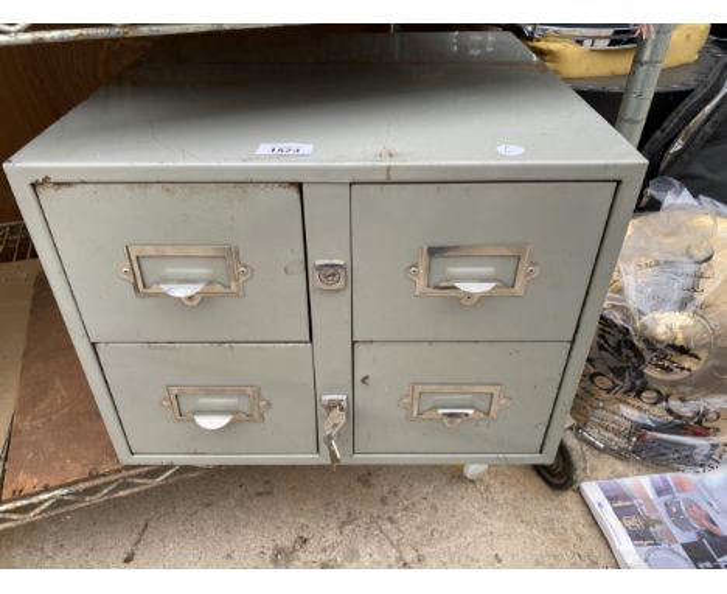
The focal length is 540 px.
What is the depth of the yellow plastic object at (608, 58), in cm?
112.2
